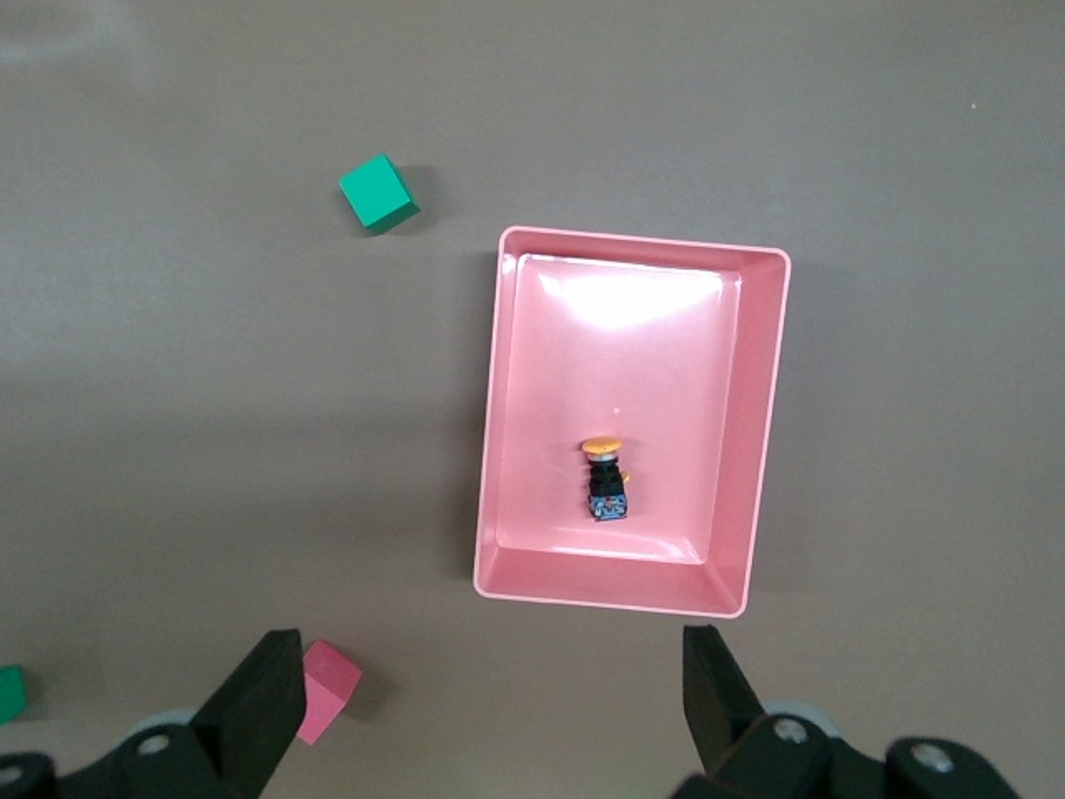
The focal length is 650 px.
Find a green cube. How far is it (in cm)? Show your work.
Pixel: (378, 192)
Edge pixels: (360, 165), (396, 225)
Size in pixels = √((396 - 360)² + (225 - 165)²) = 70 px
Physical size ≈ 6.1 cm
Distance = focal length · physical size / size in pixels = 650 · 6.1 / 70 = 56.6 cm
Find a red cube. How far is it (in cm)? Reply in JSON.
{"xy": [325, 686], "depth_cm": 62.9}
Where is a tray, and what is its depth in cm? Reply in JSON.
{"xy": [643, 242], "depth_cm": 53.8}
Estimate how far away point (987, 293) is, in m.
0.620
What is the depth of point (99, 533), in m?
0.674
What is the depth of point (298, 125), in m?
0.615
